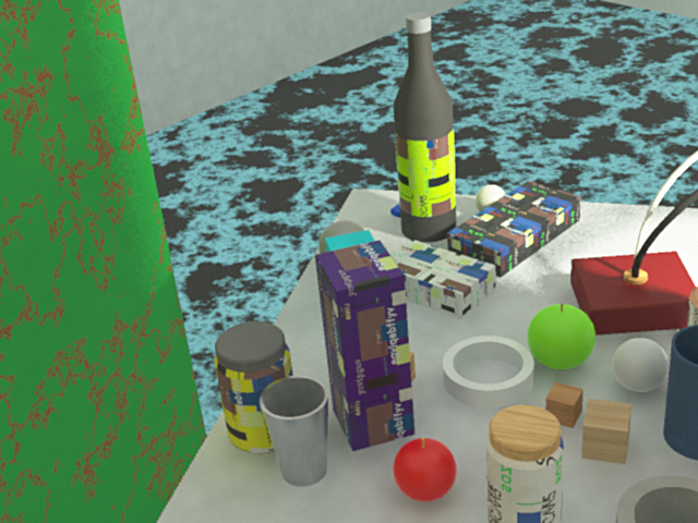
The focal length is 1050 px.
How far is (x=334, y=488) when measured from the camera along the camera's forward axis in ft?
3.382

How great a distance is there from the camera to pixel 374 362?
1.026 metres

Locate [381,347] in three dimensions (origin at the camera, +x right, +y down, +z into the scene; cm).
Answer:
(3.1, 8.3, 101.9)

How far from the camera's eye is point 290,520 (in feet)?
3.278

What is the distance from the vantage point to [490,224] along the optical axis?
1368mm

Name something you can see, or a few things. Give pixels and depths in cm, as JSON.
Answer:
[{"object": "jar", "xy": [248, 377], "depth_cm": 102.6}, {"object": "box", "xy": [516, 226], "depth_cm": 136.0}, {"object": "bottle", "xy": [424, 142], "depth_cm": 134.0}]

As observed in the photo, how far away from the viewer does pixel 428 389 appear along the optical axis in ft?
3.773

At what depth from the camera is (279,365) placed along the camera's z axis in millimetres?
1038

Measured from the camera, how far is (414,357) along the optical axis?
1.201 meters

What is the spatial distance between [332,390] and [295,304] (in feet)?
0.745

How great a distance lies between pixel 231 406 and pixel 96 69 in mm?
643

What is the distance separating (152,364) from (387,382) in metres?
0.767

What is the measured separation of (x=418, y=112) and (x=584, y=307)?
1.045 feet

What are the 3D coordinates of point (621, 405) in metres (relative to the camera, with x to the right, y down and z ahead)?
(0.267, 0.142, 1.037)

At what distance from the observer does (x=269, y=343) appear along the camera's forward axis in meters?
1.040
